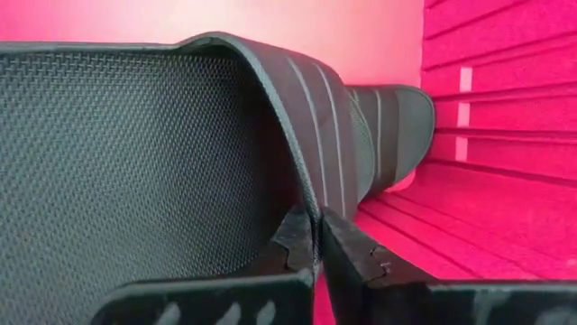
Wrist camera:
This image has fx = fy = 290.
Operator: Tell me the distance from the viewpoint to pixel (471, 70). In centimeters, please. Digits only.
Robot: 25.4
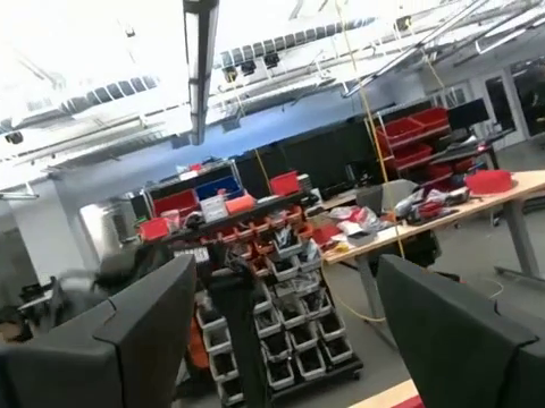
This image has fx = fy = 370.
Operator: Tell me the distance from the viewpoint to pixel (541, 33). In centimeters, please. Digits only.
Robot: 532.0
